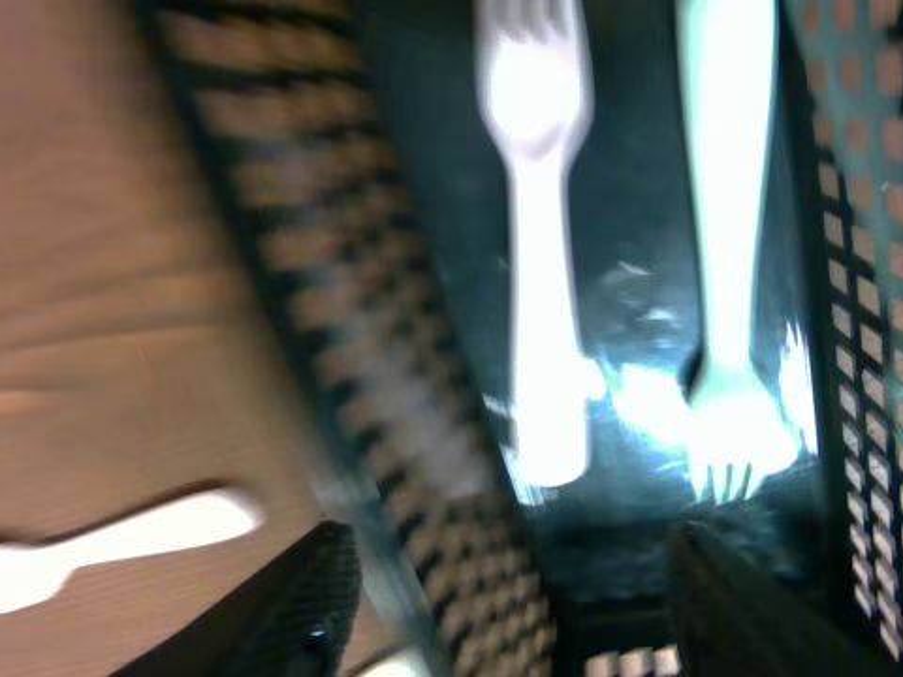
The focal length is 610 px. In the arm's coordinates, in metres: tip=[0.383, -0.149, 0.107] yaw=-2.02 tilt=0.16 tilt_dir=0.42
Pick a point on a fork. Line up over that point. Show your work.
Fork: pixel (531, 46)
Going straight down, the gripper lands at: (540, 330)
Offset right in the picture ~ -0.006 m
Offset up in the picture ~ 0.083 m
Picture right, in the arm's axes = (cos(yaw), sin(yaw)) = (cos(-2.02), sin(-2.02)) = (-0.434, -0.901)
Picture up, in the arm's axes = (-sin(yaw), cos(yaw)) = (0.901, -0.434)
Move = offset right * picture right + offset up * picture up = -0.006 * (-0.434, -0.901) + 0.083 * (0.901, -0.434) = (0.077, -0.031) m
Target = tip + move = (0.383, -0.149) + (0.077, -0.031) = (0.460, -0.180) m
Length of the move = sqrt(0.077**2 + (-0.031)**2) = 0.083 m
Lined up before the move (within 0.02 m)? 0.083 >= 0.02, so no
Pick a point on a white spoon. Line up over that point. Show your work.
White spoon: pixel (4, 576)
Going straight down, the gripper lands at: (540, 330)
Offset right in the picture ~ -0.250 m
Offset up in the picture ~ -0.143 m
Picture right, in the arm's axes = (cos(yaw), sin(yaw)) = (cos(-2.02), sin(-2.02)) = (-0.434, -0.901)
Picture up, in the arm's axes = (-sin(yaw), cos(yaw)) = (0.901, -0.434)
Move = offset right * picture right + offset up * picture up = -0.250 * (-0.434, -0.901) + (-0.143) * (0.901, -0.434) = (-0.020, 0.287) m
Target = tip + move = (0.383, -0.149) + (-0.020, 0.287) = (0.363, 0.138) m
Length of the move = sqrt((-0.020)**2 + 0.287**2) = 0.288 m
Lined up before the move (within 0.02 m)? 0.288 >= 0.02, so no
